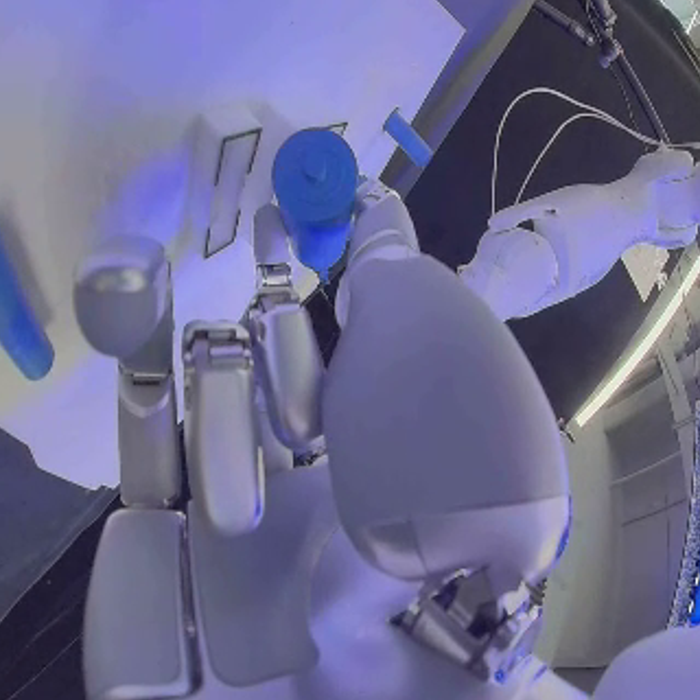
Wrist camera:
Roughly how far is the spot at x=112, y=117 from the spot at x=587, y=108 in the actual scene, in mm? It's about 795 mm.
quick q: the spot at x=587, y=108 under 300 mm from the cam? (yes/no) no
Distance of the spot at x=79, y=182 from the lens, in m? About 0.055 m.
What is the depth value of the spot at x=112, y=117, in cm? The depth is 5.2 cm.
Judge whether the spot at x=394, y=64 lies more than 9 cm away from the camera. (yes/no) yes
